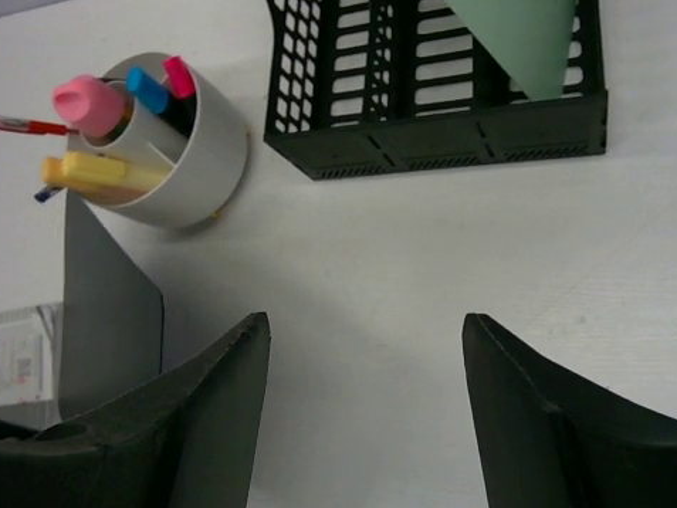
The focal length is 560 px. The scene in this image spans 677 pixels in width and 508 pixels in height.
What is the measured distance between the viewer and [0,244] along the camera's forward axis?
670 mm

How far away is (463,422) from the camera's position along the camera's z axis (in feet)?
1.342

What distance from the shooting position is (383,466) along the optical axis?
426 mm

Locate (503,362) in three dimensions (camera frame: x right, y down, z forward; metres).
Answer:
(0.031, 0.021, 0.105)

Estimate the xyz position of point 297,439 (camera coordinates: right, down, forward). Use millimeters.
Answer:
(-33, 151, 460)

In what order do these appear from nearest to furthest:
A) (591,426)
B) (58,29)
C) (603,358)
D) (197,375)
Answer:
(591,426)
(197,375)
(603,358)
(58,29)

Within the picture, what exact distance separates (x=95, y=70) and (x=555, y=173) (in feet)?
1.800

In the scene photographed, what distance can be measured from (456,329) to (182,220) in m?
0.265

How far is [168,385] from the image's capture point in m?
0.099

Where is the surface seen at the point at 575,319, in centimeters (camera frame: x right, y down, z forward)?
(17.1, 4.8, 39.4)

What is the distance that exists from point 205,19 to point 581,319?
50.3cm

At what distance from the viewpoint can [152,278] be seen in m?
0.563

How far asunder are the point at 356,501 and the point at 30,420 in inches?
13.88

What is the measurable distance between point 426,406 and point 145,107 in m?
0.331

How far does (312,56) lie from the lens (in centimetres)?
53.2

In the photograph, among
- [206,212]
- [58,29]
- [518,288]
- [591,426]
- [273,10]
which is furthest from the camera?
[58,29]

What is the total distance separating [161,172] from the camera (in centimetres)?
48.9

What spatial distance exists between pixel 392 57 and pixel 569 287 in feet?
0.830

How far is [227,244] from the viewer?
21.09 inches

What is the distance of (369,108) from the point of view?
469 mm

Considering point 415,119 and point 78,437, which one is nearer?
point 78,437

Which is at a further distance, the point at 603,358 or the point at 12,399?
the point at 12,399
